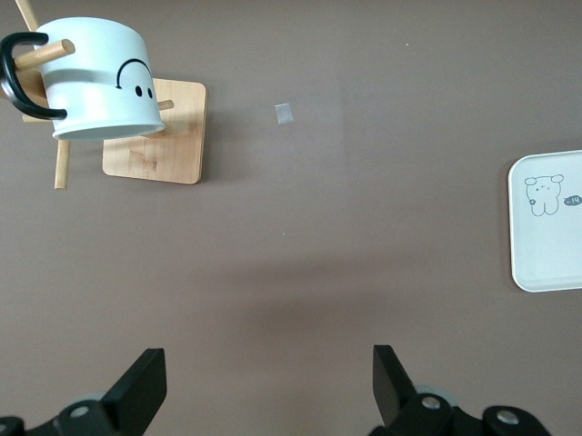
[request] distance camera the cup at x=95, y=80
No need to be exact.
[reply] 29 cm
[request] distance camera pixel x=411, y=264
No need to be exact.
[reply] 57 cm
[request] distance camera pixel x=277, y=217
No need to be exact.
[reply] 58 cm
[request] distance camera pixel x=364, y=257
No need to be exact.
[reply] 58 cm
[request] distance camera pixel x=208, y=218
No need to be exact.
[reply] 58 cm
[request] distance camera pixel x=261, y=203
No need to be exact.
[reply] 58 cm
